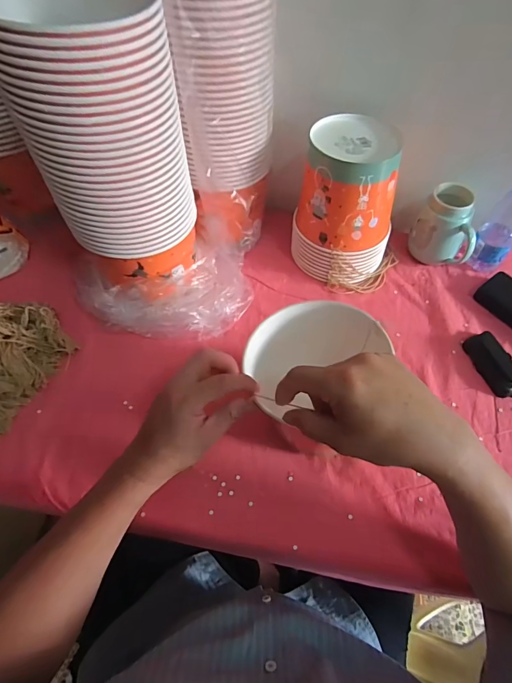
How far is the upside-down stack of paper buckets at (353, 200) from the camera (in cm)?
58.7
